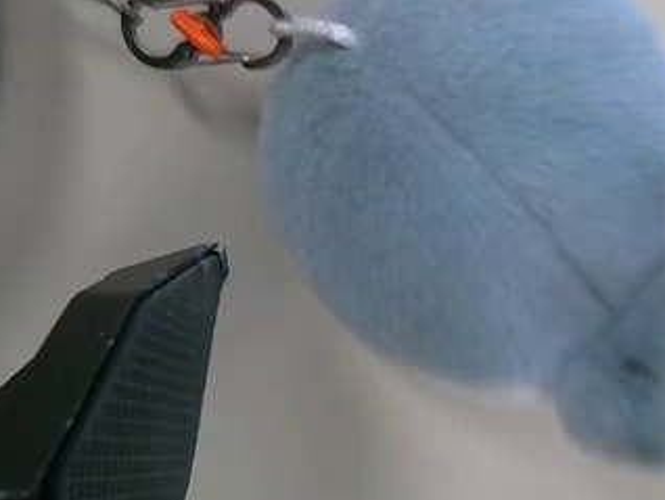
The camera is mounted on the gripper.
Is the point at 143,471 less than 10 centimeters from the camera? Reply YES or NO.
YES

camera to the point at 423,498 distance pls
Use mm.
Maybe 156 millimeters.

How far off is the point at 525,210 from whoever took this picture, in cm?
Maybe 12.6 centimeters.

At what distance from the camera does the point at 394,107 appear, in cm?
The camera is 13.2 centimeters from the point at 394,107.

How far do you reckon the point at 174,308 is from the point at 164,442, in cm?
Roughly 1.4 centimeters in a straight line.

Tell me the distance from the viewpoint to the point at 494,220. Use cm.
About 12.7 centimeters.

